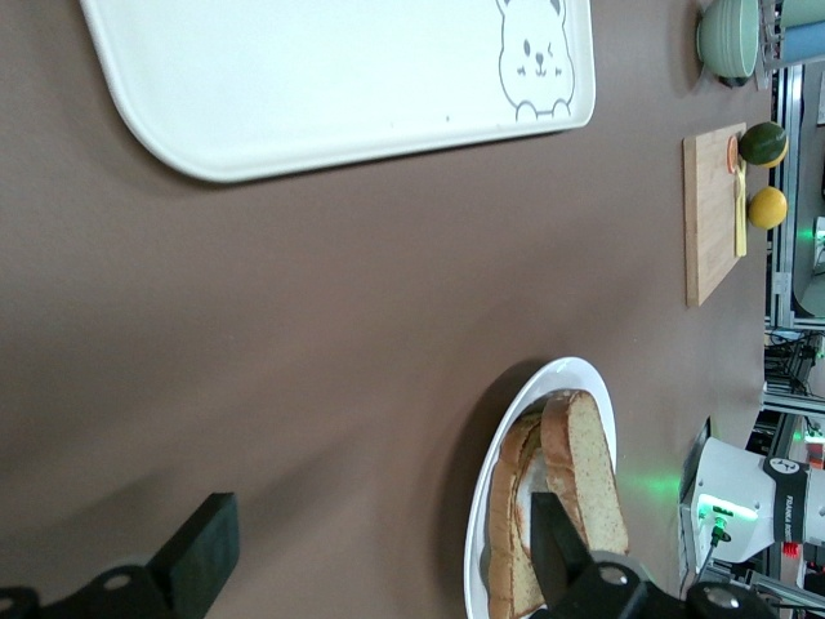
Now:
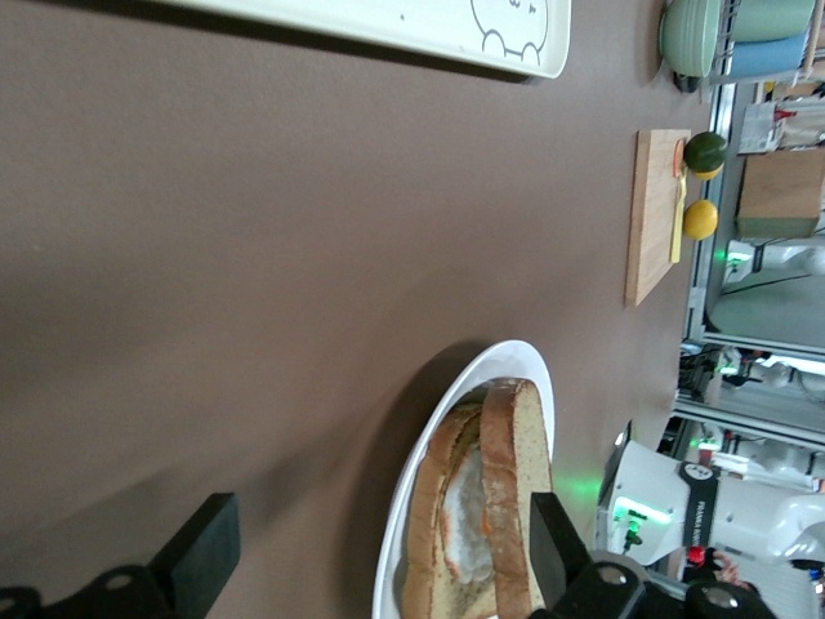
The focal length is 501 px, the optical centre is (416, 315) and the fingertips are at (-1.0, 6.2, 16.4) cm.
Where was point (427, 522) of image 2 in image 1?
[504, 515]
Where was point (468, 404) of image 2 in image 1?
[532, 414]
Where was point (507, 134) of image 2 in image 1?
[546, 181]
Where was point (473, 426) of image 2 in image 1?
[537, 432]
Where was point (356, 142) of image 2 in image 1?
[421, 220]
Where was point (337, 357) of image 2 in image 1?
[419, 386]
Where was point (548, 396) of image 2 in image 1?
[605, 402]
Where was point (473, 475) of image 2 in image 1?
[540, 474]
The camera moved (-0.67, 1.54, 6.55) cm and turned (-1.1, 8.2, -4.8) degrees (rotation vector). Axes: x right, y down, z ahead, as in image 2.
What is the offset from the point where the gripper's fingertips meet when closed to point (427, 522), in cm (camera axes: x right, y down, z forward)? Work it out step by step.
In image 1: (504, 515)
Lens distortion: small
With the camera's turn undone = (504, 515) rotated by (1.1, -8.2, 4.8) degrees = (415, 505)
Shift in y = 505 - 522 = -17 px
Pixels from centre = 505 - 315 = 190 px
Depth = (focal length * move down - pixels from centre * move ahead) / shift = (501 * 1.54 - 190 * 6.55) / (-17) = (771.54 - 1244.5) / (-17) = -472.96 / (-17) = 27.8 cm
Right of the camera = (x - centre x) * depth / focal length = (427 - 416) * 27.8 / 501 = 0.6 cm
Down from the camera = (y - centre y) * depth / focal length = (522 - 315) * 27.8 / 501 = 11.5 cm
From the fingertips = (right, down, depth) - fingertips = (0.6, 11.5, 27.8) - (-1.0, 6.2, 16.4) = (1.6, 5.3, 11.4) cm
Would closing now pinch that exact spot? no
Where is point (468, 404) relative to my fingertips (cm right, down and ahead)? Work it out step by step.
In image 1: (532, 414)
Lens distortion: small
With the camera's turn undone = (532, 414) rotated by (1.1, -8.2, 4.8) degrees = (450, 408)
Shift in x = 450 - 468 = -18 px
Pixels from centre = 450 - 416 = 34 px
Depth = (focal length * move right - pixels from centre * move ahead) / shift = (501 * (-0.67) - 34 * 6.55) / (-18) = (-335.67 - 222.7) / (-18) = -558.37 / (-18) = 31.0 cm
Right of the camera = (x - centre x) * depth / focal length = (468 - 416) * 31.0 / 501 = 3.2 cm
Down from the camera = (y - centre y) * depth / focal length = (404 - 315) * 31.0 / 501 = 5.5 cm
From the fingertips = (right, down, depth) - fingertips = (3.2, 5.5, 31.0) - (-1.0, 6.2, 16.4) = (4.2, -0.7, 14.6) cm
Would closing now pinch that exact spot? no
